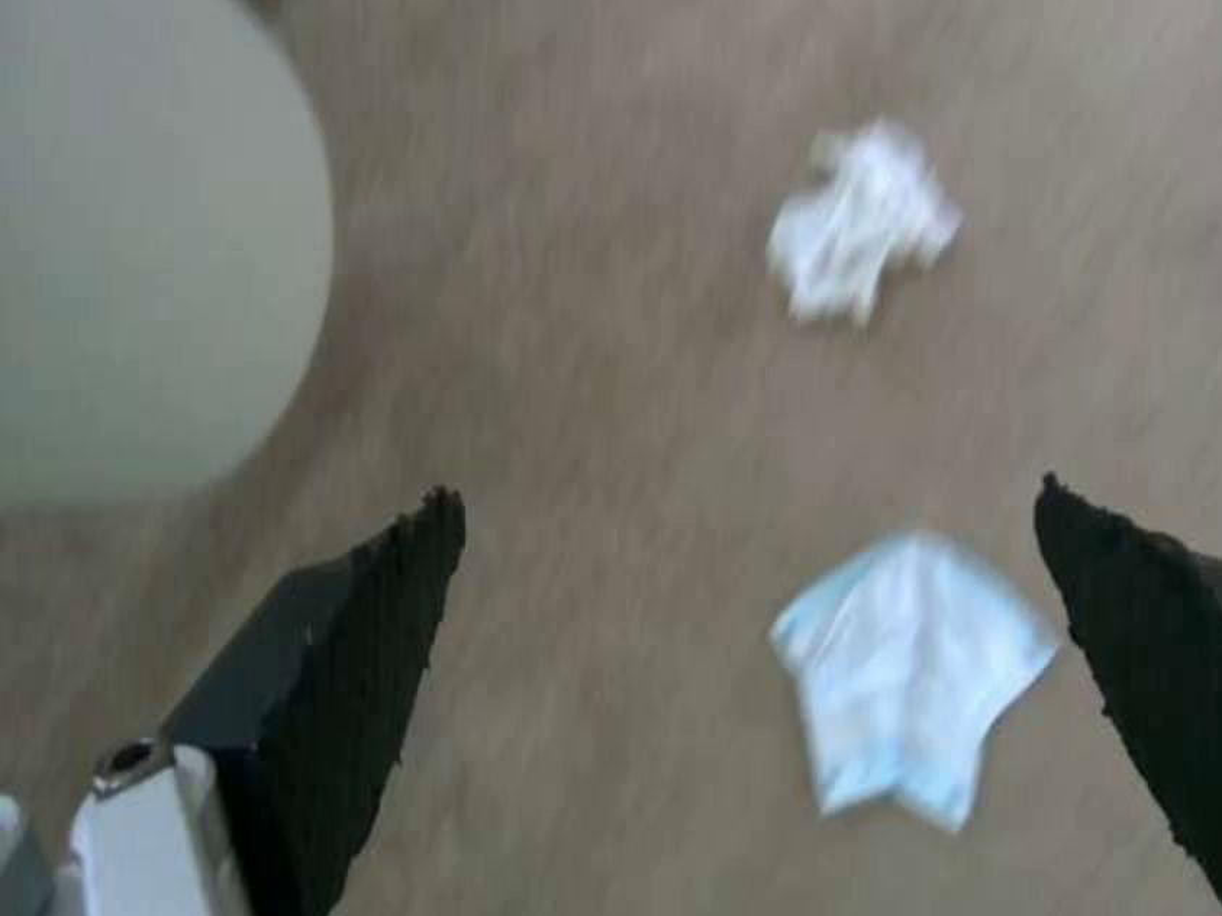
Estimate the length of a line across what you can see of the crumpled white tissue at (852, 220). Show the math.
Actual size ≈ 11.6 cm
Opposite edges: (782, 284), (925, 157)
Apparent size = √((925 - 782)² + (284 - 157)²) = 191 px
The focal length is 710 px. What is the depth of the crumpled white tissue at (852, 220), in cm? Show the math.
Depth = focal length · actual size / apparent size = 710 · 11.6 / 191 = 43.1 cm
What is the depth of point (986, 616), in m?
0.37
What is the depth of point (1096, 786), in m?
0.34
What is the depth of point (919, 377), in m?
0.42
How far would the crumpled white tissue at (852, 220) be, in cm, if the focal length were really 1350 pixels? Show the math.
Depth = focal length · actual size / apparent size = 1350 · 11.6 / 191 = 82.0 cm
